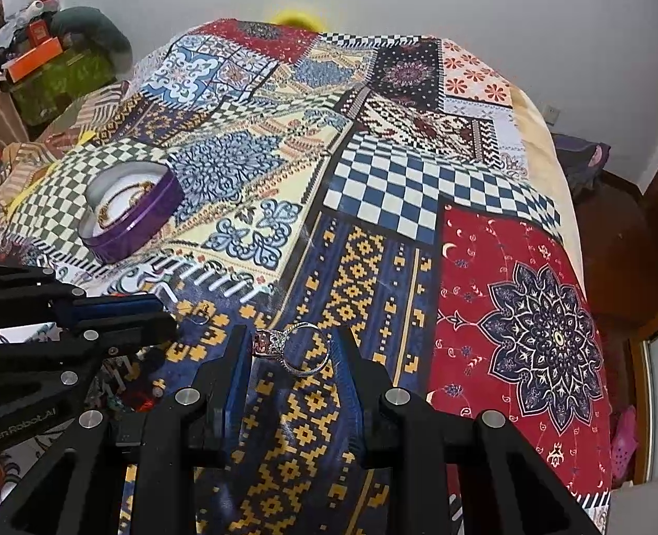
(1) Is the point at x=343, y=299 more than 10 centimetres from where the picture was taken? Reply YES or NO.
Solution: YES
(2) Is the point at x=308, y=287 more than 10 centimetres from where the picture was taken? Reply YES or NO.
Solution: YES
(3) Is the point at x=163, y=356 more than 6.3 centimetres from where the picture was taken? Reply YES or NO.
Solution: YES
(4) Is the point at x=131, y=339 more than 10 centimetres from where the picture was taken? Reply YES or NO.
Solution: YES
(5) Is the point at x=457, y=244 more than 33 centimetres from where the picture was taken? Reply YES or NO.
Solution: NO
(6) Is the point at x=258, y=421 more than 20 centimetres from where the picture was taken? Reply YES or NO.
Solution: NO
